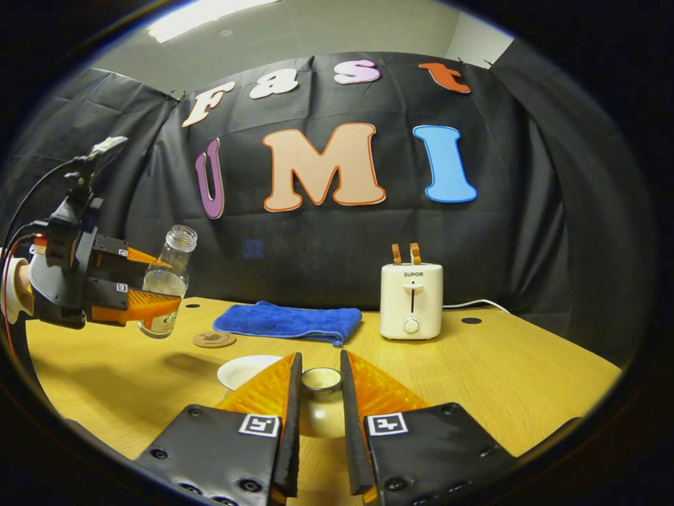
Check whether the white lid at (246, 372) lies at a greater depth than the blue cloth at (287, 322). True or false?
Answer:
false
Estimate how far from the lens the round brown coaster at (214, 339) is. Report lengths in centimeters. A rough figure will do.
Answer:
40 cm
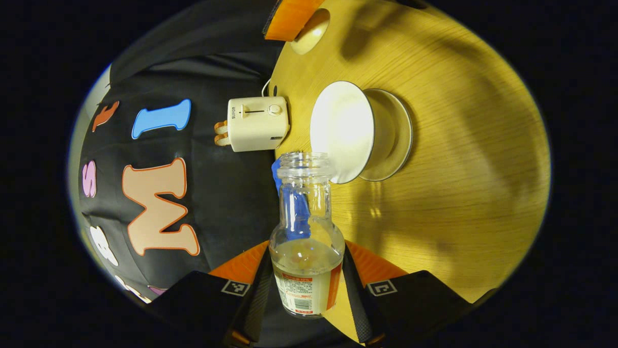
Check whether the surface at (325, 54) lies at a greater depth than the surface at (202, 86). True or false?
Answer:
false
Estimate how far from the lens the surface at (360, 170) is. Report lengths in centimeters. A rough figure will do.
Answer:
11 cm
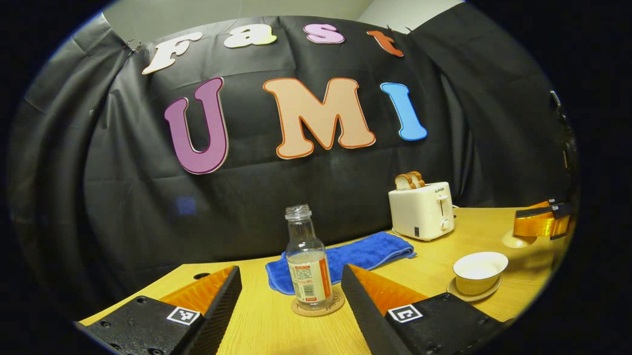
Check whether the round coaster at (318, 309) lies at a greater depth than the surface at (410, 134). True or false?
Answer:
false
Estimate how far from the lens the folded blue towel at (345, 256) is. Report lengths in centimeters. A rough figure will do.
Answer:
41 cm
